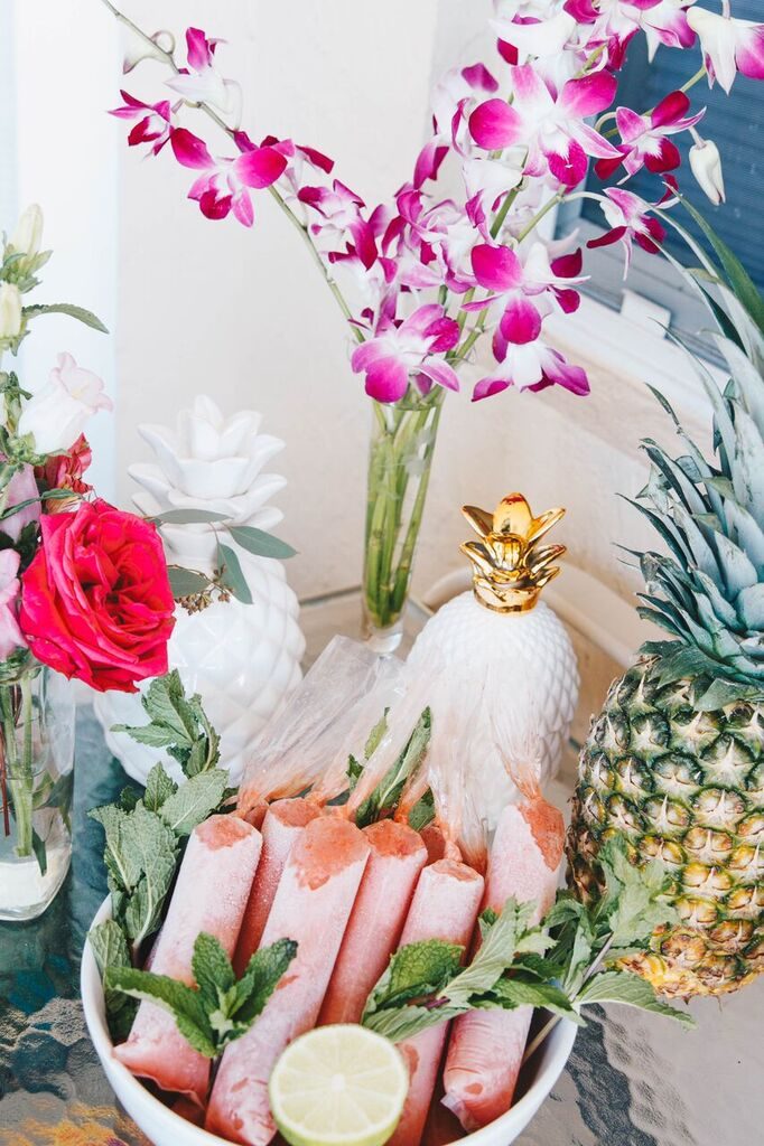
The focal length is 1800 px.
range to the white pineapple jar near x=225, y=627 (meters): 1.00
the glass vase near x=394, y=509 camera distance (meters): 1.08
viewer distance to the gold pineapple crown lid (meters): 1.01
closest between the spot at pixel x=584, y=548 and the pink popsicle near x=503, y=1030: pink popsicle near x=503, y=1030
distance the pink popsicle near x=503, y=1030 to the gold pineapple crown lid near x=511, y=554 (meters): 0.29
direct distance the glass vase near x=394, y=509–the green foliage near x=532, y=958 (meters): 0.34
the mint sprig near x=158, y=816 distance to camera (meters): 0.88
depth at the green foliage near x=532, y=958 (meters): 0.83
